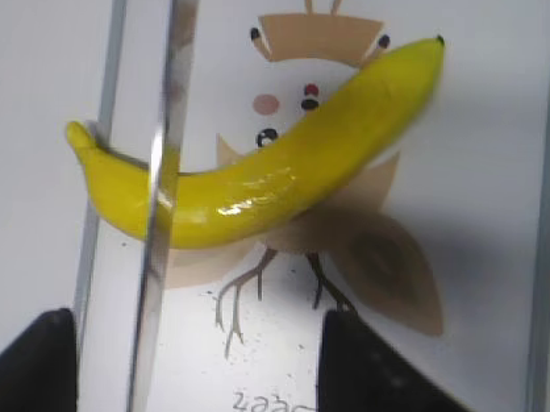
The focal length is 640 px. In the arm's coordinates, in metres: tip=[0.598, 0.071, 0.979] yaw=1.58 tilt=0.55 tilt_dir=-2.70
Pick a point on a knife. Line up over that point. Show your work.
Knife: at (163, 167)
Spot straight below the gripper: (293, 310)
Error right in the image ≈ -0.061 m
Error up in the image ≈ 0.070 m
Image right, in the arm's axes = (cos(yaw), sin(yaw)) = (cos(1.58), sin(1.58)) = (-0.009, 1.000)
Image up, in the arm's axes = (-sin(yaw), cos(yaw)) = (-1.000, -0.009)
Move = error right · image right + error up · image up = -0.061 · (-0.009, 1.000) + 0.070 · (-1.000, -0.009) = (-0.069, -0.062) m
Target = tip + move = (0.598, 0.071) + (-0.069, -0.062) = (0.529, 0.009) m
Distance to move = √((-0.069)² + (-0.062)²) = 0.093 m
Lined up before the move (within 0.02 m)? 0.093 ≥ 0.02, so no
